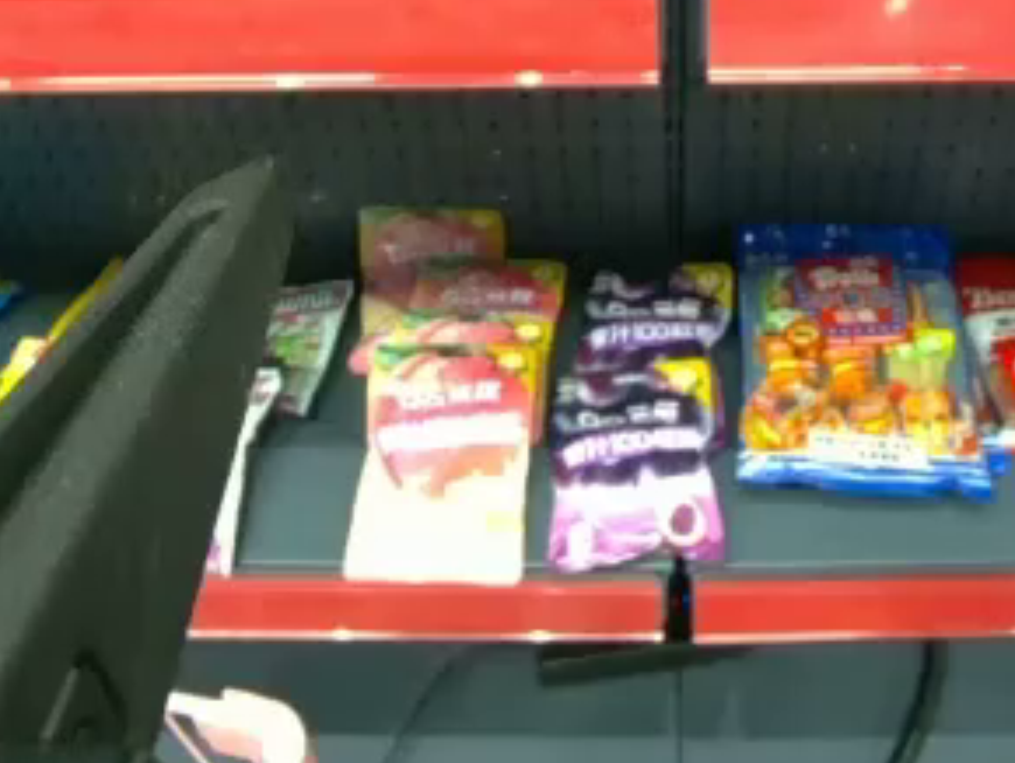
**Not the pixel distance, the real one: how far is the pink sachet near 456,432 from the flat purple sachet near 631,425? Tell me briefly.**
Somewhere around 11.5 cm.

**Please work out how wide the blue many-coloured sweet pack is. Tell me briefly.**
About 14.8 cm, judging by the image.

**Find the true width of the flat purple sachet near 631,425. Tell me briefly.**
Maybe 11.1 cm.

